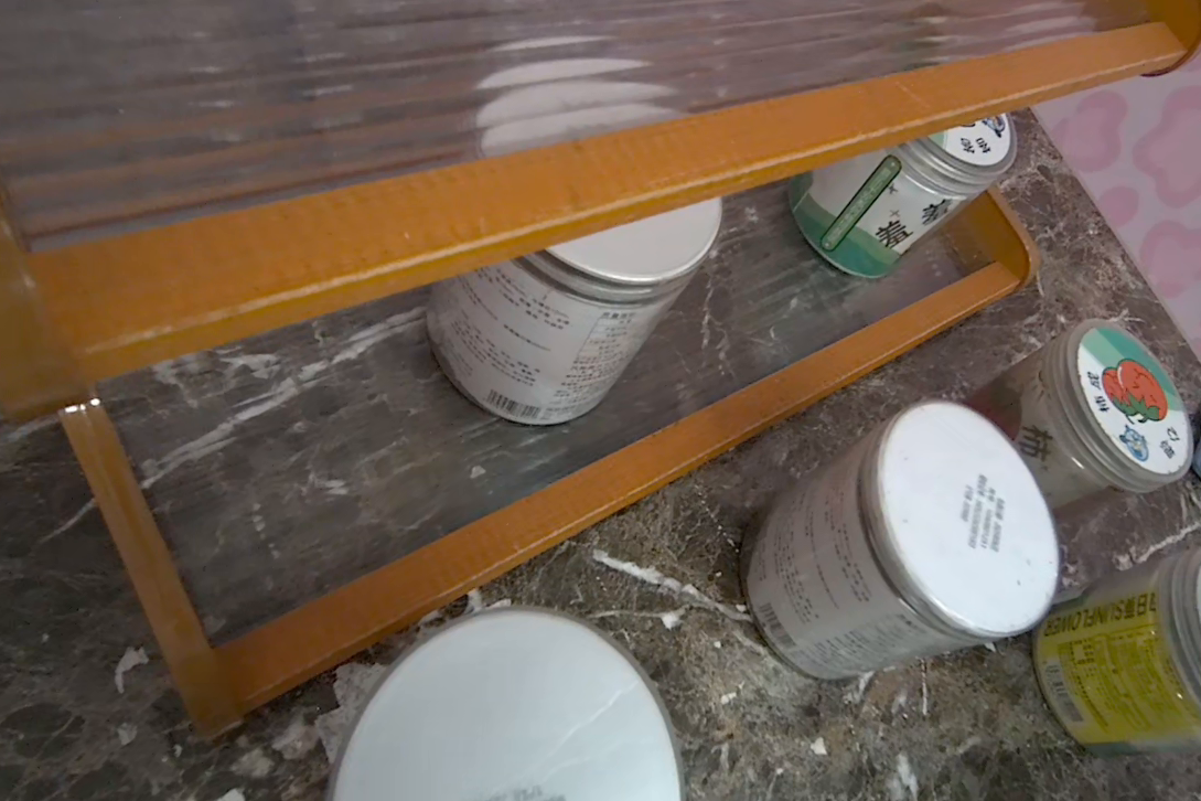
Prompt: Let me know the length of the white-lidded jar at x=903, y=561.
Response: Approx. 12.3cm

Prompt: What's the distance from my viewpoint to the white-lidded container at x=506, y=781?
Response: Approx. 17.5cm

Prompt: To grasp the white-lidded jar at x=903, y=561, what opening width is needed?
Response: Approx. 8.0cm

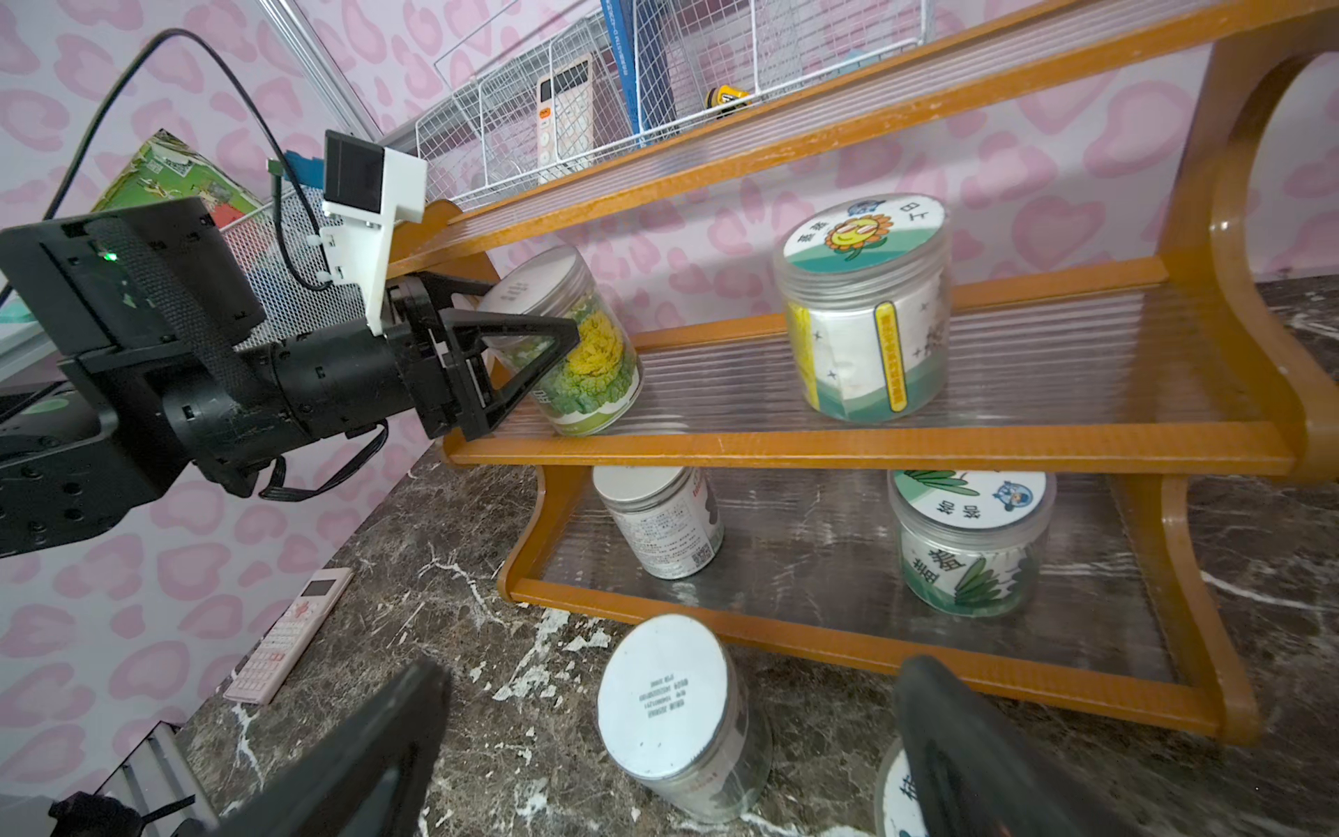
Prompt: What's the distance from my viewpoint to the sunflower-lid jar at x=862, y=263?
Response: Approx. 22.8cm

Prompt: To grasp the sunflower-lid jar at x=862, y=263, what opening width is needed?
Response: Approx. 8.3cm

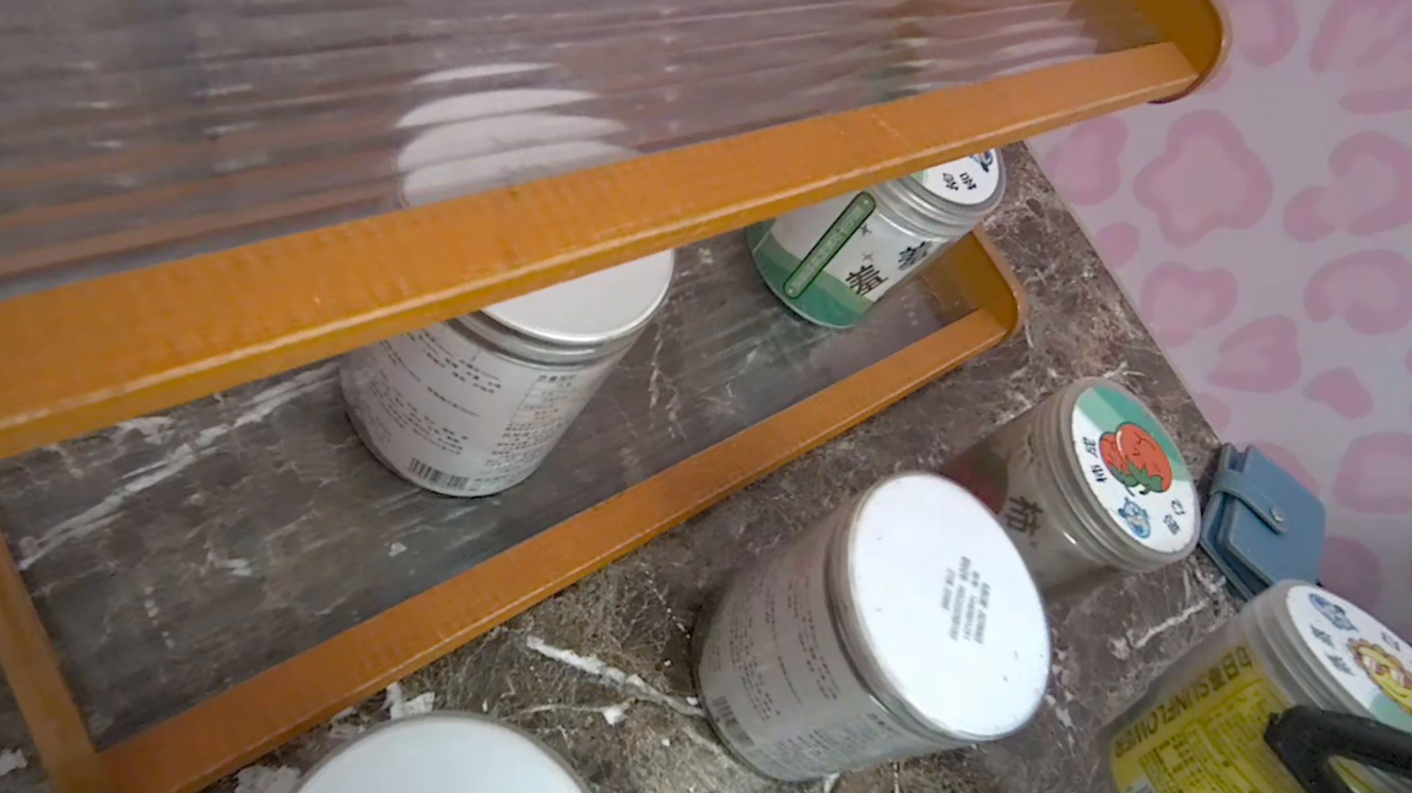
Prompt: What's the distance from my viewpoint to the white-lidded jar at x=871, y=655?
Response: Approx. 25.0cm

